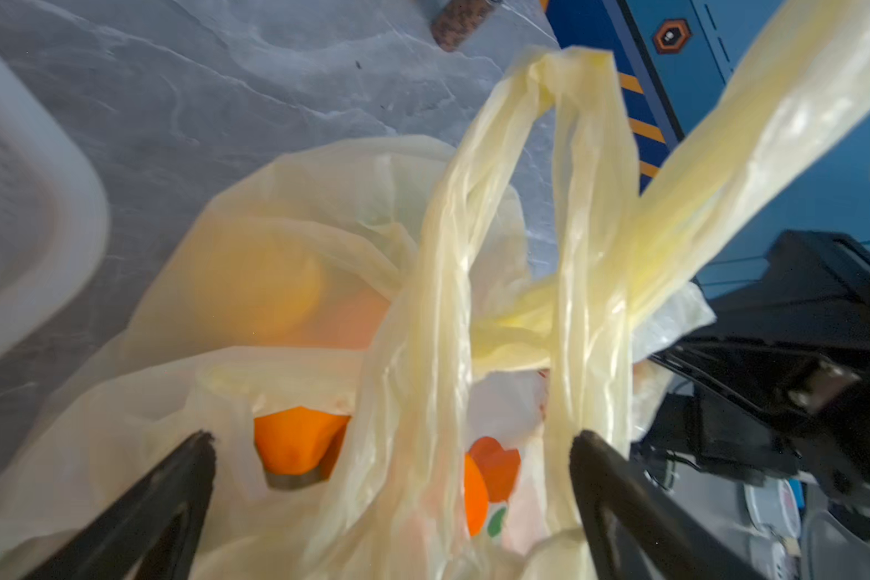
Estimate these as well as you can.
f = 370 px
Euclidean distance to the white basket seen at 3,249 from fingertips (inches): 9.0
